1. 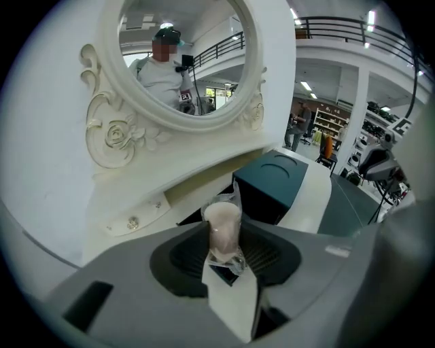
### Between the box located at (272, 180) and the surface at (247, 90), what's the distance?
14.9 in

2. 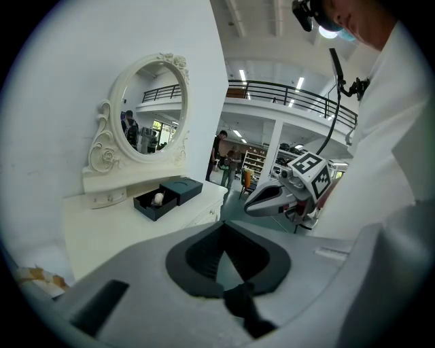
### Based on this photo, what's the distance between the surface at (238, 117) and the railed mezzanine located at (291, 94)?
They're about 75.0 in apart.

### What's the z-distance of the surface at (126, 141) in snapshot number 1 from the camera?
Somewhere near 7.7 in.

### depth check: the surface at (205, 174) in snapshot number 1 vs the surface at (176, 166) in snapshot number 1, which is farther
The surface at (205, 174) in snapshot number 1.

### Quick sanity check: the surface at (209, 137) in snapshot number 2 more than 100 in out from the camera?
No.

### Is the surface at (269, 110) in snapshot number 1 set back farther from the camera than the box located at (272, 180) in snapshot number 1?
Yes.

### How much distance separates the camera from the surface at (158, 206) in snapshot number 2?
17.0 in.

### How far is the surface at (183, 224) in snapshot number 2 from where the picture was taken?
The depth is 15.4 in.

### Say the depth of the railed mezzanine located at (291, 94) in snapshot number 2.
It's about 89.9 in away.

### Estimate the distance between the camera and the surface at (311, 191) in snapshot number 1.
The camera is 12.4 in from the surface at (311, 191) in snapshot number 1.

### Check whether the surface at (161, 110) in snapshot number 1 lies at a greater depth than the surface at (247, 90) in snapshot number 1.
No.

